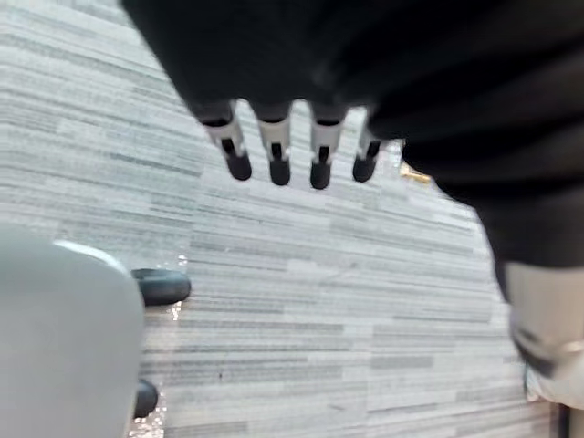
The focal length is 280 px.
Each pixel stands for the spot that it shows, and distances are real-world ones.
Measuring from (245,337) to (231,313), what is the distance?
0.06m

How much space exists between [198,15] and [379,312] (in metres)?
0.71

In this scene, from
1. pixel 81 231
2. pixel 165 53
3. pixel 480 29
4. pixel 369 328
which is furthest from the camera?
pixel 369 328

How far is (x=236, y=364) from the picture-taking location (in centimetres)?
56.2

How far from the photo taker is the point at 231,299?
1.866ft

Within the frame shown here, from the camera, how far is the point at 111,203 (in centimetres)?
50.5

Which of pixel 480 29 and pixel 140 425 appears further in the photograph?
pixel 140 425

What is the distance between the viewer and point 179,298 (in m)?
0.53

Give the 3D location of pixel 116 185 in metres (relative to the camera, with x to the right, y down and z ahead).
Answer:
(-0.341, -0.078, 0.511)

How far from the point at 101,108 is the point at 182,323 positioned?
0.44 meters

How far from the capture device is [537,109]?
109mm

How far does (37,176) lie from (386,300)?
777mm

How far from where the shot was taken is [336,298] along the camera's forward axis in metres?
0.66

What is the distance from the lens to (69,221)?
0.48 meters

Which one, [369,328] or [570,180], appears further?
[369,328]

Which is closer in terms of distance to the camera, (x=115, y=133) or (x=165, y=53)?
(x=165, y=53)

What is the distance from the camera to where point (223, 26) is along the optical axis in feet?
0.43

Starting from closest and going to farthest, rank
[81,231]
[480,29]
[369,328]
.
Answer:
[480,29] < [81,231] < [369,328]

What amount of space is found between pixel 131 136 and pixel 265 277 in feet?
1.27

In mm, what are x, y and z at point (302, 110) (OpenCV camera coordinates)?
(8, -281, 657)

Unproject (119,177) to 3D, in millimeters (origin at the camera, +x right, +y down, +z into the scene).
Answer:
(-336, -94, 514)

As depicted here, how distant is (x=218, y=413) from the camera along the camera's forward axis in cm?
54.0

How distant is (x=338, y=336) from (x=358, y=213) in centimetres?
30.5
